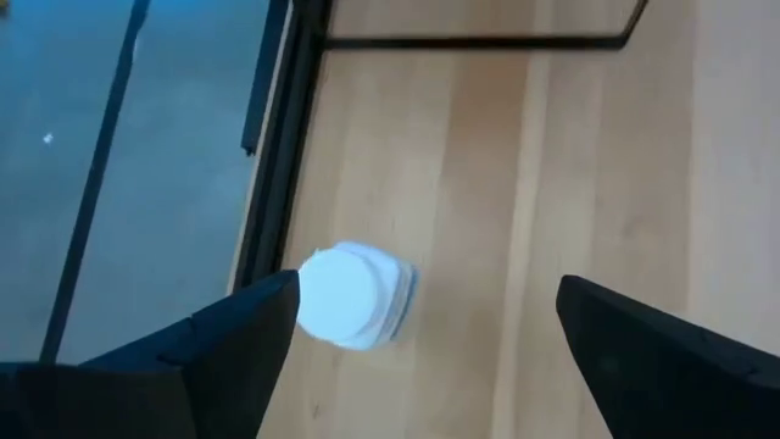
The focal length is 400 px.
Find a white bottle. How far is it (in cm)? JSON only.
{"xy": [358, 282], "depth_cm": 16.8}
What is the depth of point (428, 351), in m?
0.235
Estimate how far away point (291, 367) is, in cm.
25.1
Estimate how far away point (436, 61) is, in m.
0.269
